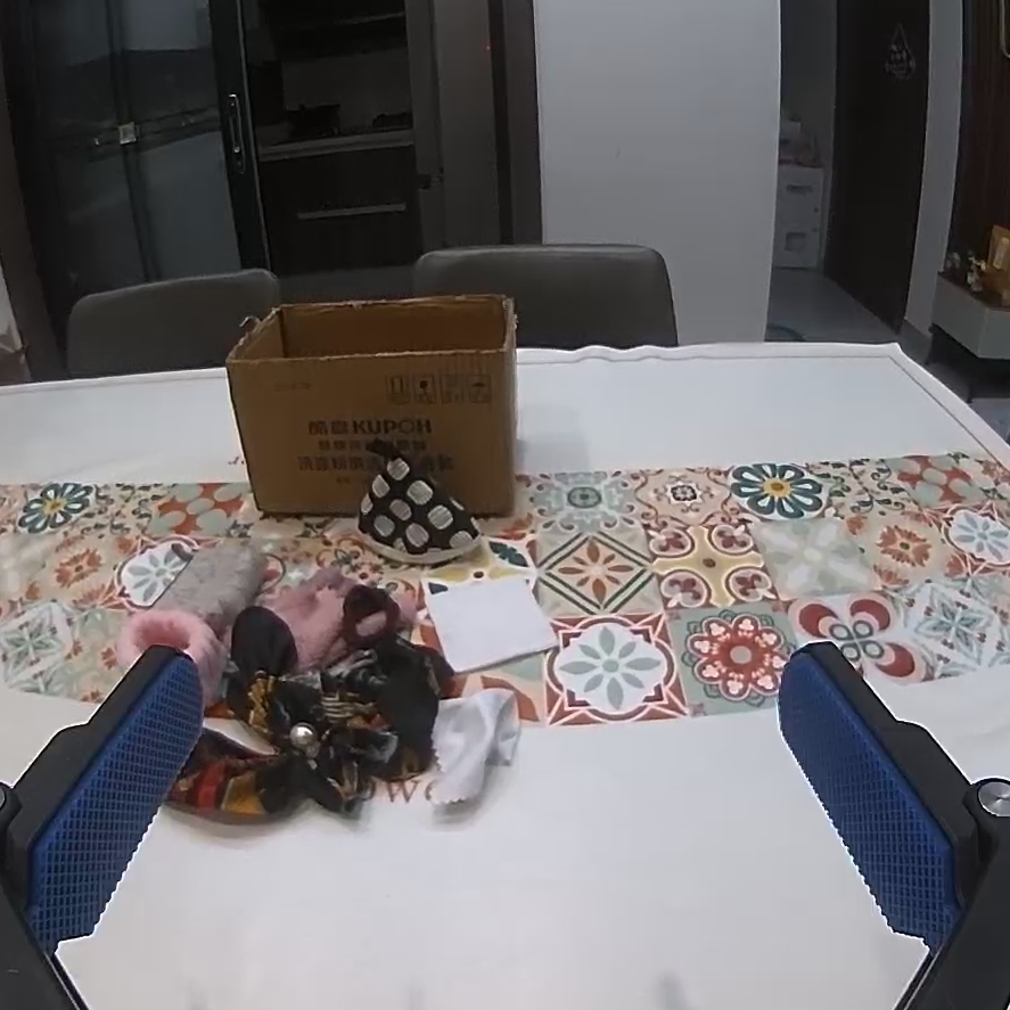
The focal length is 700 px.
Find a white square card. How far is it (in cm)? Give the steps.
Location: (491, 623)
Endpoints: (438, 636), (540, 606)
Size in pixels = sqrt((540 - 438)^2 + (636 - 606)^2) = 106 px
Real size: about 7.6 cm
Depth = focal length * real size / size in pixels = 700 * 7.6 / 106 = 50.2 cm
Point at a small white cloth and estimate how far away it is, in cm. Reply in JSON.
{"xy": [477, 736], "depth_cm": 37.4}
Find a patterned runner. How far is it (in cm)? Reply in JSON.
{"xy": [823, 571], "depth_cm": 50.6}
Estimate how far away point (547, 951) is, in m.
0.280
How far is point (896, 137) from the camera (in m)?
2.603
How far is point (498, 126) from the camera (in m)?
1.687
